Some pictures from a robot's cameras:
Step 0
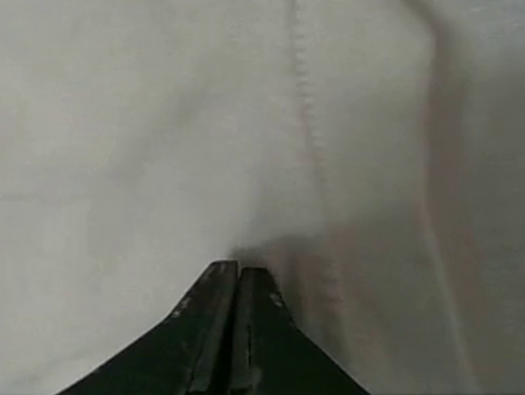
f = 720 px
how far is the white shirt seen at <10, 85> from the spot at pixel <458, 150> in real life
My estimate is 3.6 inches.
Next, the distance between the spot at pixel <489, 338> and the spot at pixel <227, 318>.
Around 2.0 inches, point to point.
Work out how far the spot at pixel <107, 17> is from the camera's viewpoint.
Roughly 5.2 inches from the viewpoint.
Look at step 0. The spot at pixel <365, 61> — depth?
Looks like 4.6 inches.
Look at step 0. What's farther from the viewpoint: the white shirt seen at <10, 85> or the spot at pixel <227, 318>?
Farther: the white shirt seen at <10, 85>
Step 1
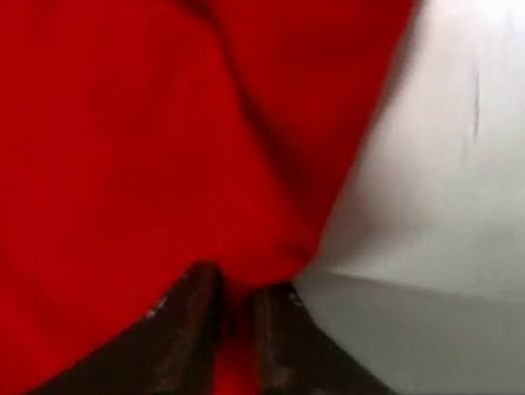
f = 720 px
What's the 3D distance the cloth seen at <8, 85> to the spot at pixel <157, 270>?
About 2.4 inches.
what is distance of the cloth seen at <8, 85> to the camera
The cloth seen at <8, 85> sits about 7.2 inches away.
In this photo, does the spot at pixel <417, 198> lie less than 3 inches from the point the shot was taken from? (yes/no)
No.
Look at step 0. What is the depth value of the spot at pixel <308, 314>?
About 5.8 inches from the camera.
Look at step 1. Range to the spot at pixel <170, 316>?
About 4.4 inches from the camera.
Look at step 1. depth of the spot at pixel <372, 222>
Depth: 5.3 inches.
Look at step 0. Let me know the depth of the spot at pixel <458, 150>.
4.7 inches from the camera.
